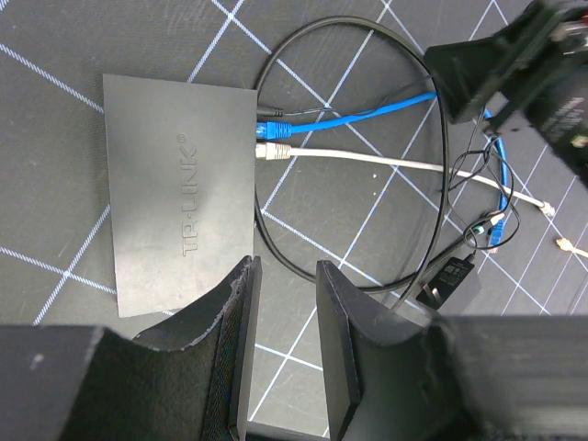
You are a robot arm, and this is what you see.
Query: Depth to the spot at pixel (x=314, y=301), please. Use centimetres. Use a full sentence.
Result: In camera coordinates, the spot at pixel (x=314, y=301) has a depth of 35.5 cm.
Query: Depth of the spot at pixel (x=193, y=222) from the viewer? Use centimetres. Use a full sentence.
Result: The range from the camera to the spot at pixel (x=193, y=222) is 25.5 cm.
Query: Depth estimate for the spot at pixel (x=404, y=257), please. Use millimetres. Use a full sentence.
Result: The z-distance from the camera to the spot at pixel (x=404, y=257) is 403 mm.
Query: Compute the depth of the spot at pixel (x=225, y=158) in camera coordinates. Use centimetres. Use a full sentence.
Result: Looking through the camera, the spot at pixel (x=225, y=158) is about 25.6 cm away.
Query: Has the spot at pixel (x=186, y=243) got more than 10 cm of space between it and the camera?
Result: Yes.
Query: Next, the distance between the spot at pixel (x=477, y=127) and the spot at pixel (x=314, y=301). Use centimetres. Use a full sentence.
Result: The straight-line distance between the spot at pixel (x=477, y=127) and the spot at pixel (x=314, y=301) is 27.5 cm.
